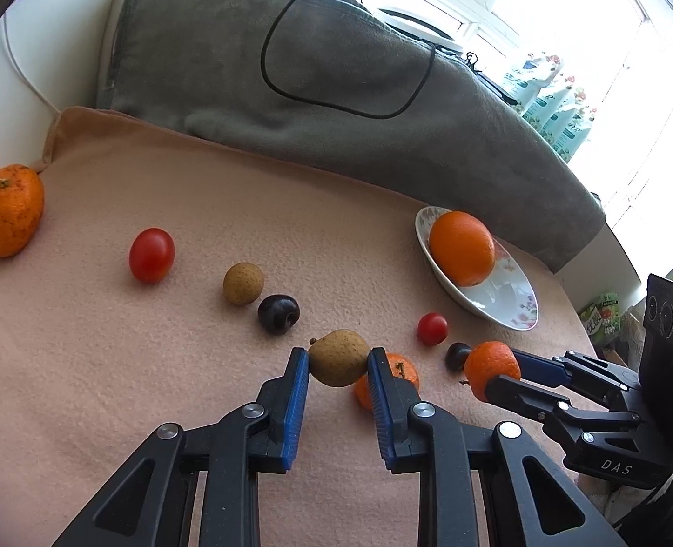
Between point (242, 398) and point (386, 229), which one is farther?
point (386, 229)

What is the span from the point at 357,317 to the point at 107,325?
16.4cm

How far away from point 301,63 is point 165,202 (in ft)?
0.573

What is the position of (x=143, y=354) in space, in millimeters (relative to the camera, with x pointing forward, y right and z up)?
(120, -101, -42)

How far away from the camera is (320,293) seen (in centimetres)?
20.2

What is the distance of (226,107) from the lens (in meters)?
0.247

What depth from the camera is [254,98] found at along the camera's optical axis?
24.1cm

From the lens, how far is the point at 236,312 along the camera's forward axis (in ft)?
0.542

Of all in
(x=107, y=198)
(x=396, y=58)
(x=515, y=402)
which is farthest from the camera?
(x=396, y=58)

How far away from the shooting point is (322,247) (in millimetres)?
236

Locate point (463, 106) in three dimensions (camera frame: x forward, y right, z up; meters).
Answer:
(0.252, 0.137, 0.183)

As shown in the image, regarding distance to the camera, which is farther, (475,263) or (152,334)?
(475,263)

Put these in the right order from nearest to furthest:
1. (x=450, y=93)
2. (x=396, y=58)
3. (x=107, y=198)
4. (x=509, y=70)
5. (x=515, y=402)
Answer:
(x=515, y=402) → (x=107, y=198) → (x=396, y=58) → (x=450, y=93) → (x=509, y=70)

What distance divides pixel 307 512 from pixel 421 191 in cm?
34.0

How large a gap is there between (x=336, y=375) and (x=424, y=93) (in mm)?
284

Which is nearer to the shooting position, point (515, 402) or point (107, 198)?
point (515, 402)

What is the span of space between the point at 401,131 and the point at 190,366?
279 millimetres

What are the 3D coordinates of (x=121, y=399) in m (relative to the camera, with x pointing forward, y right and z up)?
(0.099, -0.104, -0.059)

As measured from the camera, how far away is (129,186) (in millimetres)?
189

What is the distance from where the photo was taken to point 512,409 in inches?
4.98

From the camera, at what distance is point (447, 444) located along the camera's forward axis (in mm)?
61

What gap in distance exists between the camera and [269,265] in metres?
0.201

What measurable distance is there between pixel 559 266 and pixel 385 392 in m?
0.607
